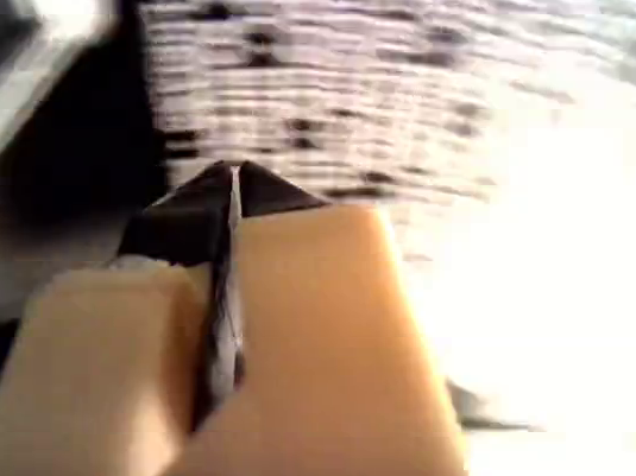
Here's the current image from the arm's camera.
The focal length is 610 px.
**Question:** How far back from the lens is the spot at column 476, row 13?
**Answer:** Around 526 mm.

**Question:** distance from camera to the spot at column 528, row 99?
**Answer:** 584 mm from the camera.

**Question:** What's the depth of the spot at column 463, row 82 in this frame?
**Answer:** Around 581 mm.

